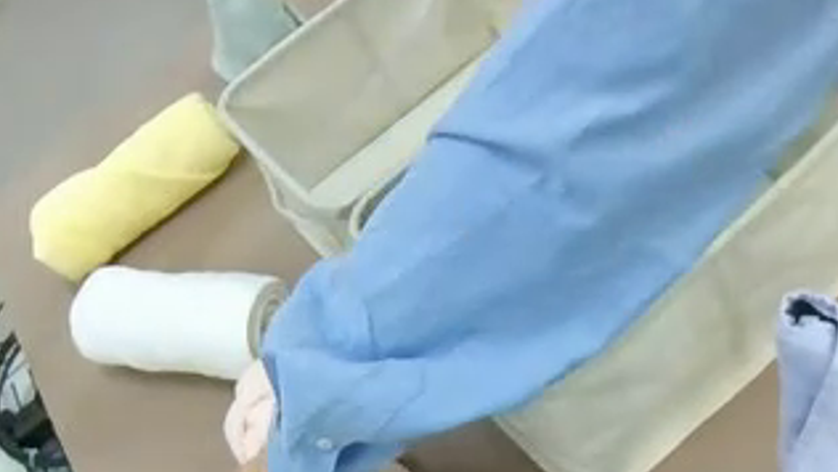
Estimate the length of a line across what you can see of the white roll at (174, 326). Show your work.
True size ~ 7.8 cm
Opposite edges: (169, 370), (181, 275)
Size in pixels = sqrt((181 - 169)**2 + (370 - 275)**2) = 96 px
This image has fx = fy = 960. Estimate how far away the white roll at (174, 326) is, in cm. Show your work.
Distance from the camera = focal length * true size / size in pixels = 960 * 7.8 / 96 = 78.0 cm
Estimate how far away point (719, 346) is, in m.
0.567
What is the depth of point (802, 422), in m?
0.442
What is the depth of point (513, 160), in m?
0.409
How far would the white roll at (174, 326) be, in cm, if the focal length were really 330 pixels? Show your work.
Distance from the camera = focal length * true size / size in pixels = 330 * 7.8 / 96 = 26.8 cm
